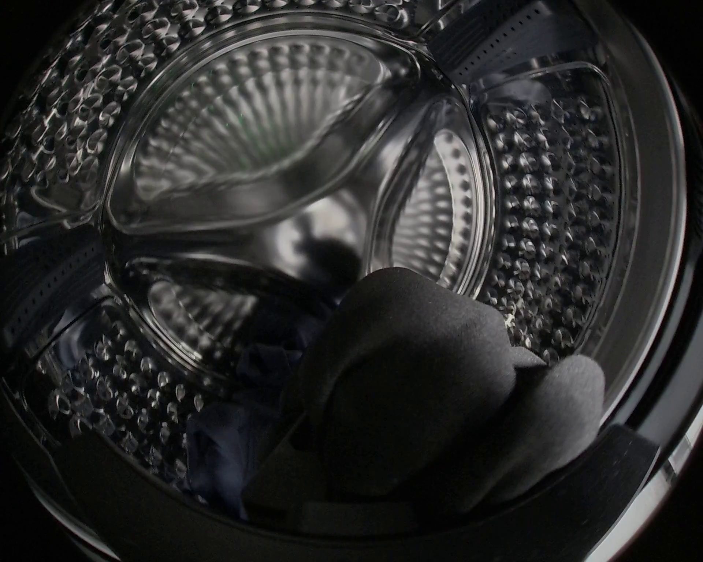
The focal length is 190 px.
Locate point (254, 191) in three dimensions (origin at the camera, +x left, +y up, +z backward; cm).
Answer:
(8.0, 7.3, -13.7)

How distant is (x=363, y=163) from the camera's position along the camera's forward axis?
0.144 meters

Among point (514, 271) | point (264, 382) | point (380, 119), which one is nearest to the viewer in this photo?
point (380, 119)

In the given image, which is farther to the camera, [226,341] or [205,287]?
[226,341]

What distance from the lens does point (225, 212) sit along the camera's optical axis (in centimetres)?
13.9

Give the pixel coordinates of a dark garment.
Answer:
(410,380)

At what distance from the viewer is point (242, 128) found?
12.1 cm

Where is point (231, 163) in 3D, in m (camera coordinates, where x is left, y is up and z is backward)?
(0.101, 0.099, -0.128)

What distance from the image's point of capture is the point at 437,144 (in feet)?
0.620

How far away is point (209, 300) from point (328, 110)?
221mm

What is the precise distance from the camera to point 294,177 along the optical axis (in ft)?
0.451

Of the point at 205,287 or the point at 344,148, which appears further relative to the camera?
the point at 205,287

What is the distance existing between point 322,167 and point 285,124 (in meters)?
0.053

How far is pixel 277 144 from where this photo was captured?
0.425 ft

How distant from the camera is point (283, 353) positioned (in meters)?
0.192

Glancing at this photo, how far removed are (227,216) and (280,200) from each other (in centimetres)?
4.9

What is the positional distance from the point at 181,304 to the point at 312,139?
0.214m

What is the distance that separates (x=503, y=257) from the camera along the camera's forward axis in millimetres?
233
